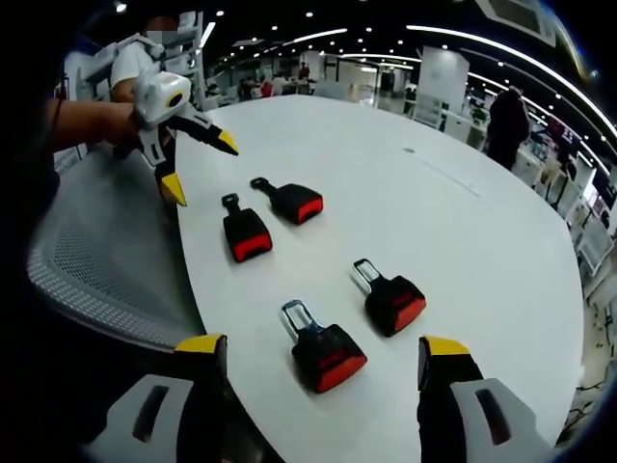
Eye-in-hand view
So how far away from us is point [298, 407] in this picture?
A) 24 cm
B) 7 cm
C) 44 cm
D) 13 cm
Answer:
D)
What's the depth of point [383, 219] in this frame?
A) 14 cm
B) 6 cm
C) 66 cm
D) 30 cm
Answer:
D)
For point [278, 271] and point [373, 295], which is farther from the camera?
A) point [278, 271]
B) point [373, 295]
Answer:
A)
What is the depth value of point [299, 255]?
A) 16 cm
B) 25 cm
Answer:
B)
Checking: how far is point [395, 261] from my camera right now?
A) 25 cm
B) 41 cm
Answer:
A)
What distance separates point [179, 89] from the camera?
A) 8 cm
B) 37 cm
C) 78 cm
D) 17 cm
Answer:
D)
